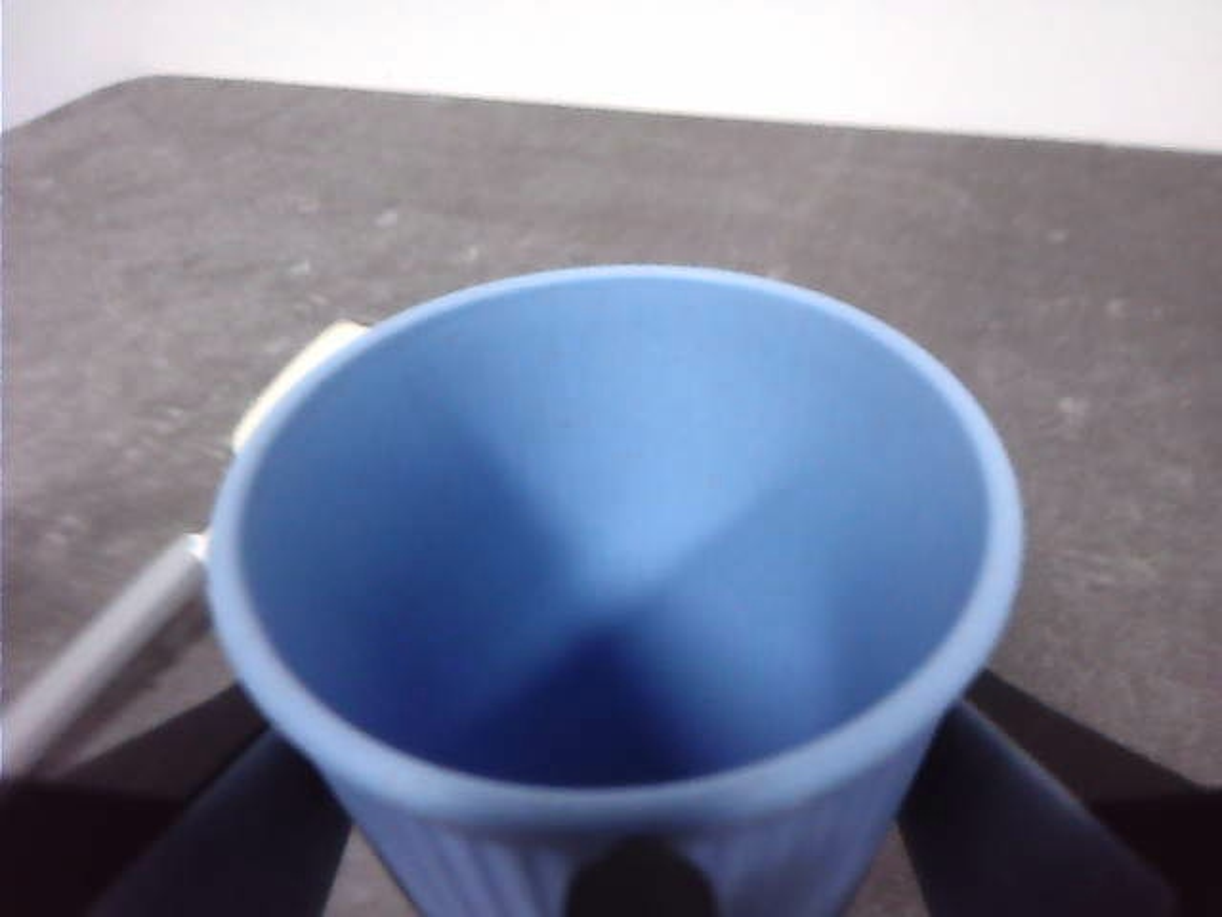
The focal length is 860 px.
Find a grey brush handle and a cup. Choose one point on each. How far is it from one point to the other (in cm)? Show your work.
Grey brush handle: pixel (98, 660), depth ≈ 29.5 cm
Cup: pixel (611, 556), depth ≈ 14.0 cm
Offset in the image plane ≈ 18.5 cm
Depth offset = 29.5 - 14.0 = 15.5 cm
Distance = sqrt(offset in the image plane^2 + depth offset^2) = sqrt(18.5^2 + 15.5^2) = 24.1 cm
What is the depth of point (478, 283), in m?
0.492
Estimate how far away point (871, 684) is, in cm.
10.8
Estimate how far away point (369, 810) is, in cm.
6.9
